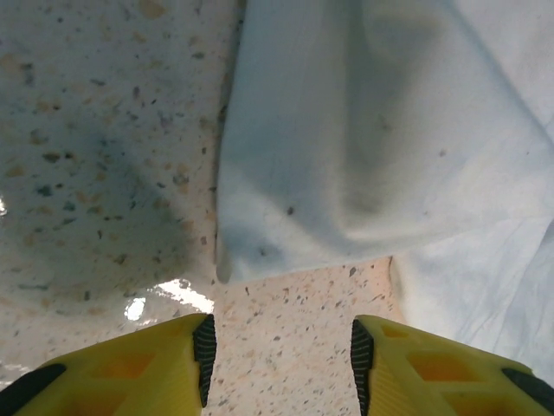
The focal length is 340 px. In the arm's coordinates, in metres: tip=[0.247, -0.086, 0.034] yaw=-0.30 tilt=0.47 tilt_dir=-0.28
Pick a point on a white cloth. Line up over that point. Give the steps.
White cloth: at (389, 129)
Where the gripper would land: (247, 278)
Error right in the picture ~ 0.047 m
Error up in the picture ~ 0.047 m
Picture right, in the arm's axes = (cos(yaw), sin(yaw)) = (cos(-0.30), sin(-0.30)) = (0.955, -0.296)
Picture up, in the arm's axes = (-sin(yaw), cos(yaw)) = (0.296, 0.955)
Move = error right * picture right + error up * picture up = 0.047 * (0.955, -0.296) + 0.047 * (0.296, 0.955) = (0.059, 0.031) m
New position = tip + move = (0.247, -0.086) + (0.059, 0.031) = (0.306, -0.055) m
Distance to move = sqrt(0.059**2 + 0.031**2) = 0.067 m
Lined up before the move (within 0.02 m)? 0.067 >= 0.02, so no
